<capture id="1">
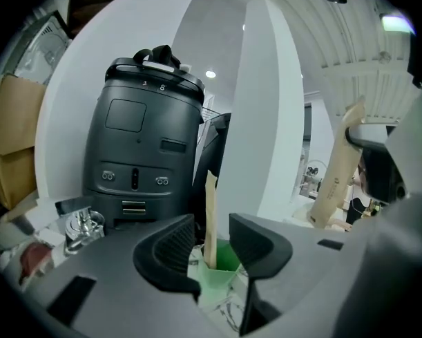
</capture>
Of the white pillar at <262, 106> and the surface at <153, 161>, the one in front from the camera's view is the white pillar at <262, 106>.
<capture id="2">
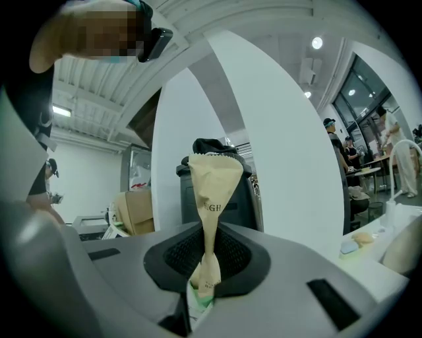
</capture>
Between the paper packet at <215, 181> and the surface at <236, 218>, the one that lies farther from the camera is the surface at <236, 218>.
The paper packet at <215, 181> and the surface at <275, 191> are 0.18 metres apart.
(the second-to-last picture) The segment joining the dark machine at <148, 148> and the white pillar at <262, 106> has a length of 0.44 metres.
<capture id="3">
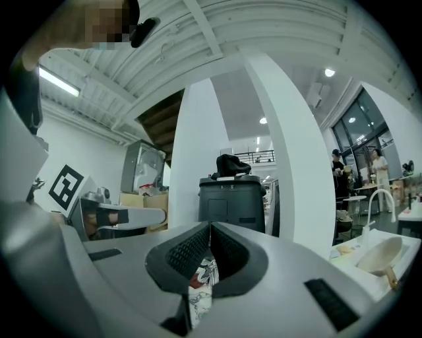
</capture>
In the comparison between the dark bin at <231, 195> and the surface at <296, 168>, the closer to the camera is the surface at <296, 168>.
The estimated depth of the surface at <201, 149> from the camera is 1.29 metres.
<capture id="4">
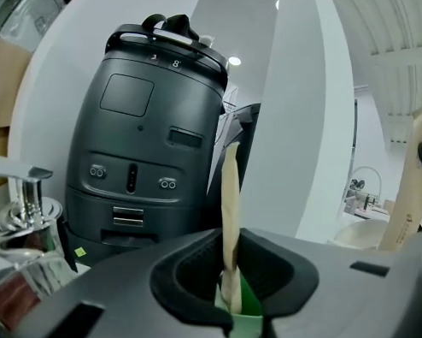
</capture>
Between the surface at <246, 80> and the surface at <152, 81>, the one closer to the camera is the surface at <152, 81>.
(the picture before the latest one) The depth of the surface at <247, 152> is 6.12 metres.
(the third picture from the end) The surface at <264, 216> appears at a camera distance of 0.20 metres.
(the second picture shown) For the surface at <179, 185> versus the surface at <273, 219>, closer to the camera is the surface at <273, 219>.
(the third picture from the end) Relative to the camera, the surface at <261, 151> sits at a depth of 0.22 metres.
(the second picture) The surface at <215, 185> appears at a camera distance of 0.08 metres.
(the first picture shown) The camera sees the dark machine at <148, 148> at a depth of 0.38 metres.
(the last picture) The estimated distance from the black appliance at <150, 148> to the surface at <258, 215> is 0.37 metres.
